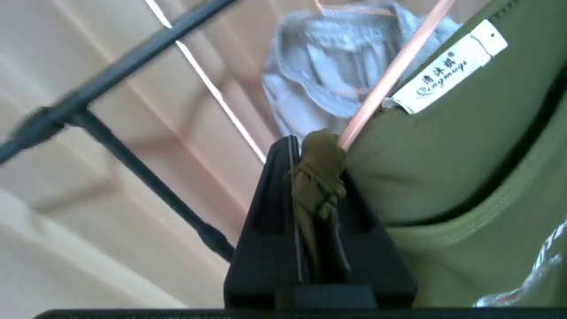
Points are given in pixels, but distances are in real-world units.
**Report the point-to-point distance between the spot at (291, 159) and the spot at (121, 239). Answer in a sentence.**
The direct distance between the spot at (291, 159) and the spot at (121, 239) works out to 25.1 inches.

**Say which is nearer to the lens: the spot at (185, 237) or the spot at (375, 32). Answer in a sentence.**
Between the spot at (185, 237) and the spot at (375, 32), the one that comes first in depth is the spot at (375, 32).

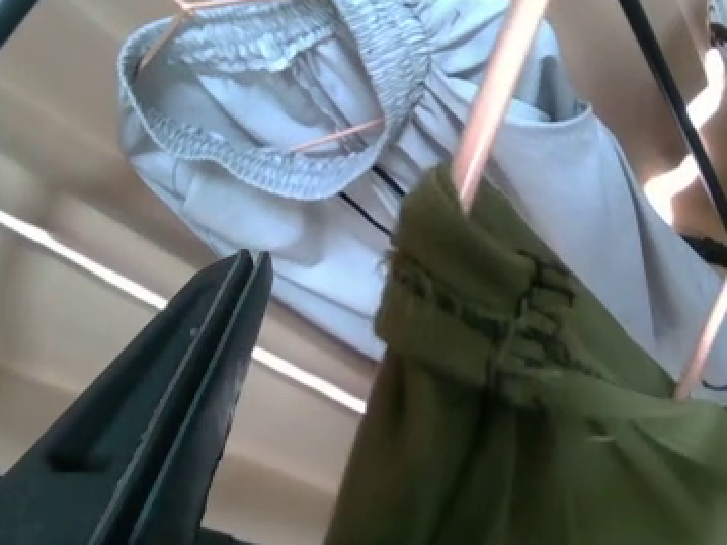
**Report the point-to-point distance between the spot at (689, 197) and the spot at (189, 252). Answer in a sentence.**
The direct distance between the spot at (689, 197) and the spot at (189, 252) works out to 37.4 inches.

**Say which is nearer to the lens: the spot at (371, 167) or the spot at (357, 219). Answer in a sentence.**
Between the spot at (371, 167) and the spot at (357, 219), the one that comes first in depth is the spot at (371, 167).

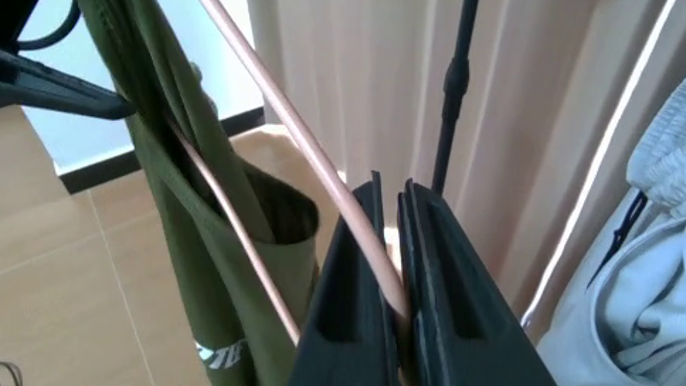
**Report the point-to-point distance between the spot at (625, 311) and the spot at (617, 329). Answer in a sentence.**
The direct distance between the spot at (625, 311) and the spot at (617, 329) works out to 0.6 inches.

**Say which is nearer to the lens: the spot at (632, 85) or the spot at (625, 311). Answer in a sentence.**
Between the spot at (632, 85) and the spot at (625, 311), the one that comes first in depth is the spot at (625, 311).

